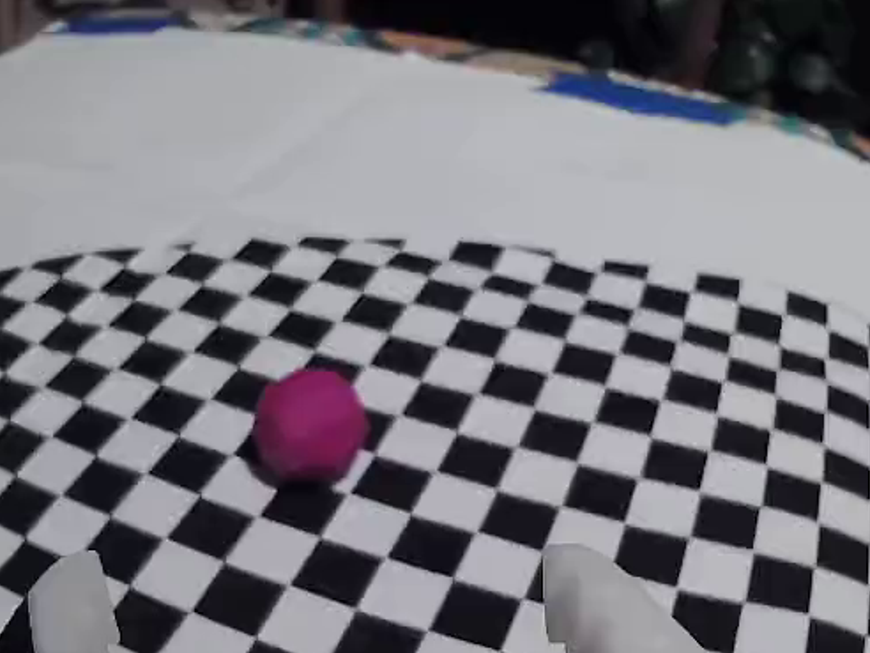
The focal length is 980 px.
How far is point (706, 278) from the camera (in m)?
0.401
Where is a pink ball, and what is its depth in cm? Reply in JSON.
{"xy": [310, 423], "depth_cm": 27.2}
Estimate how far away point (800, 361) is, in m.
0.360
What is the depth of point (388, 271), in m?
0.385
